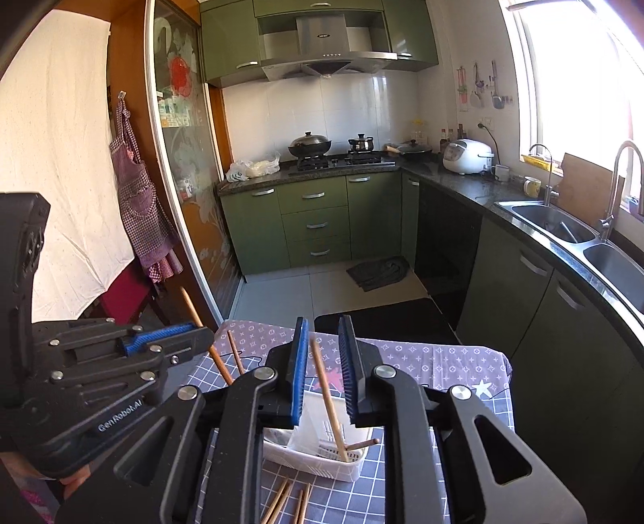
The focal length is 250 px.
Q1. What's the additional depth of the spot at <345, 85> compared with the spot at <469, 382>?
A1. 1.34 m

Q2. Can you tell how far the spot at <475, 308> is from the camera?
A2. 0.96 m

Q3. Compute the depth of the spot at <264, 145> in camera coordinates.
A3. 1.90 m

Q4. please estimate depth for the spot at <256, 149>
A4. 1.90 m

Q5. How far from the camera would you say the spot at <395, 143> is?
A5. 1.95 m

Q6. Tell me how far it is between the spot at <469, 382> and the spot at <264, 145>.
A6. 2.11 m

